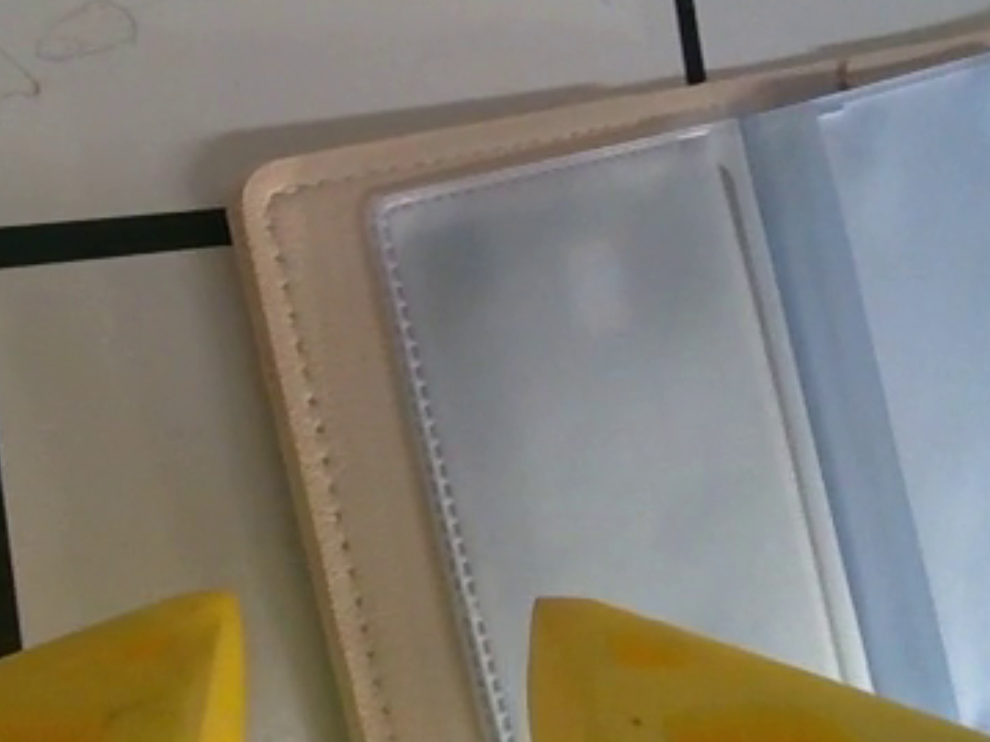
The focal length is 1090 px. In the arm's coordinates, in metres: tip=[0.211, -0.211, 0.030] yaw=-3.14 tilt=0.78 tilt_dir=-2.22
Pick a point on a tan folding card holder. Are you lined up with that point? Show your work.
Tan folding card holder: pixel (657, 302)
Spot straight below the gripper: (269, 607)
Offset right in the image ≈ 0.052 m
Offset up in the image ≈ 0.034 m
Image right, in the arm's axes = (cos(yaw), sin(yaw)) = (cos(-3.14), sin(-3.14)) = (-1.000, -0.002)
Image up, in the arm's axes = (-sin(yaw), cos(yaw)) = (0.002, -1.000)
Move = offset right · image right + offset up · image up = 0.052 · (-1.000, -0.002) + 0.034 · (0.002, -1.000) = (-0.052, -0.034) m
New position = tip + move = (0.211, -0.211) + (-0.052, -0.034) = (0.159, -0.245) m
Length of the move = √((-0.052)² + (-0.034)²) = 0.062 m
Lined up (within 0.02 m)? 0.062 ≥ 0.02, so no
